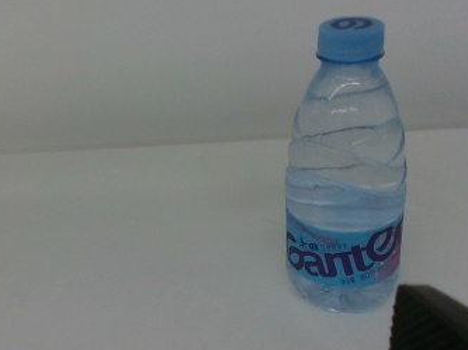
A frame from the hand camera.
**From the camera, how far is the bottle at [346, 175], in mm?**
About 328 millimetres from the camera.

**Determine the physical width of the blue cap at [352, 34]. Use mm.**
Something like 30 millimetres.

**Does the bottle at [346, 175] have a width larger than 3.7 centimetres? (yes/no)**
Yes

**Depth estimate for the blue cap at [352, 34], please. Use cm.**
Its depth is about 30.7 centimetres.

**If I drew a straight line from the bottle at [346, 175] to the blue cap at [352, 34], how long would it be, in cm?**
About 7.0 centimetres.

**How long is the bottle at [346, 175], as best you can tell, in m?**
0.159 metres, roughly.

